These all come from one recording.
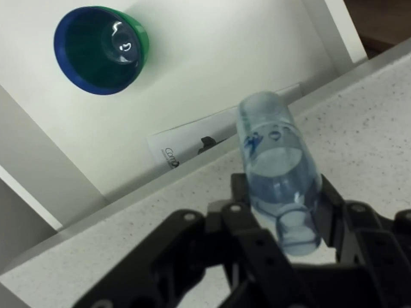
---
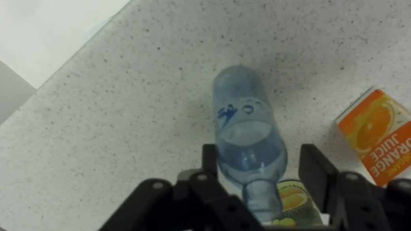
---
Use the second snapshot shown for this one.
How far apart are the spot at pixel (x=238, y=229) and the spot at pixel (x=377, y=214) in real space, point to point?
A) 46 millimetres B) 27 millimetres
A
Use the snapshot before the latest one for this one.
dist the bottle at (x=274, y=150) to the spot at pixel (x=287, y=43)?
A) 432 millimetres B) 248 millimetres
B
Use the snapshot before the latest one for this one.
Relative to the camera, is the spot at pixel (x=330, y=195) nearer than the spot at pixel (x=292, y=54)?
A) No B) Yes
B
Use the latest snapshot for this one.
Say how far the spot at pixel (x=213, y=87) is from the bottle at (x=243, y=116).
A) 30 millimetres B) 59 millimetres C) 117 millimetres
B
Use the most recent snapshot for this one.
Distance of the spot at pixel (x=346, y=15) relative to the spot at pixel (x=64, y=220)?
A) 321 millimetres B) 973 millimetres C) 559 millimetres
A
